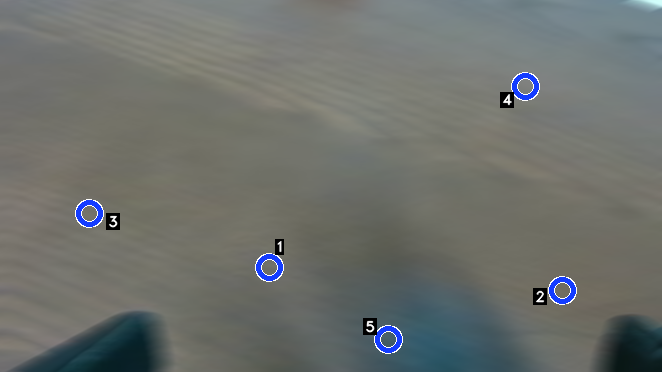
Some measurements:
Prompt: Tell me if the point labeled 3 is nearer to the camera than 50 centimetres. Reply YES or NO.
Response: YES

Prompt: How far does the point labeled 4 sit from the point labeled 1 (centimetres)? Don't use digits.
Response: twenty-six centimetres

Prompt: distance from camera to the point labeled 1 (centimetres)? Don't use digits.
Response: twenty-five centimetres

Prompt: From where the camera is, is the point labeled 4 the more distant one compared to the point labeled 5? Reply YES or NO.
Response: YES

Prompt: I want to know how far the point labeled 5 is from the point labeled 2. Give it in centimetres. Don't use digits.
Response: eleven centimetres

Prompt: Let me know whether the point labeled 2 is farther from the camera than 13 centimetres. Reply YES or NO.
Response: YES

